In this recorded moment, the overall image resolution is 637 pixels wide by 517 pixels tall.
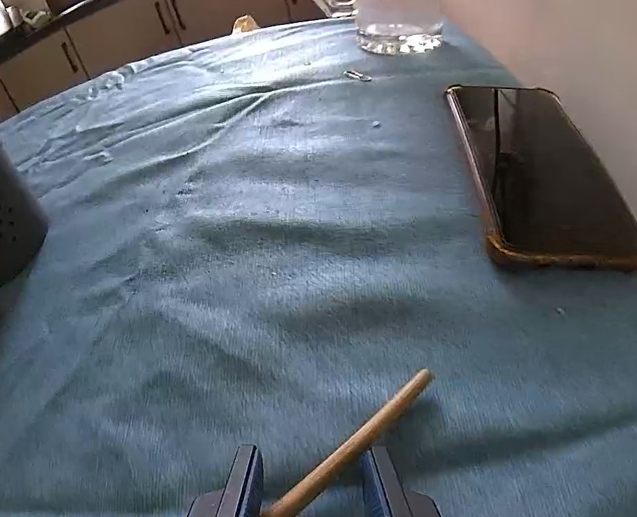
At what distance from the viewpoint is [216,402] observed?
0.463 feet

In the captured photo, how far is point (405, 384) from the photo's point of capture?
0.136 metres

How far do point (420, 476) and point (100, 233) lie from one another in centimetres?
20.9

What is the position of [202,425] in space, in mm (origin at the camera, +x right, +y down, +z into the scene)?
(-40, 57, 135)

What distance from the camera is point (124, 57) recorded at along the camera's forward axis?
4.209 feet

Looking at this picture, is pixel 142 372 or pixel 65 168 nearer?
pixel 142 372

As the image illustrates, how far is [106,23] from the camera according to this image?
1176mm

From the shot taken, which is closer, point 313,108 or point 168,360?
point 168,360

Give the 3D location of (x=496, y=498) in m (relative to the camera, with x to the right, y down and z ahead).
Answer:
(0.054, 0.068, 0.104)

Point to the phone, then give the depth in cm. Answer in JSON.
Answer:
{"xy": [546, 173], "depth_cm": 19.3}

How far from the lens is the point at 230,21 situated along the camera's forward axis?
48.84 inches

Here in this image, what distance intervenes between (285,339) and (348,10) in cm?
35.5

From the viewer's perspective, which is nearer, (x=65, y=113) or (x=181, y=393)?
(x=181, y=393)

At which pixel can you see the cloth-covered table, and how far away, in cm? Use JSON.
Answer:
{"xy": [316, 258], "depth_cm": 18.3}

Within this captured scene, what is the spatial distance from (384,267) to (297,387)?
0.204 feet

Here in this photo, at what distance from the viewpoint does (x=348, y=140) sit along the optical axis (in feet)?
0.807

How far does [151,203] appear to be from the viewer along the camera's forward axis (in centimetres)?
23.4

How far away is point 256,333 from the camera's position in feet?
0.522

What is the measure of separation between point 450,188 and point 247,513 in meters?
0.173
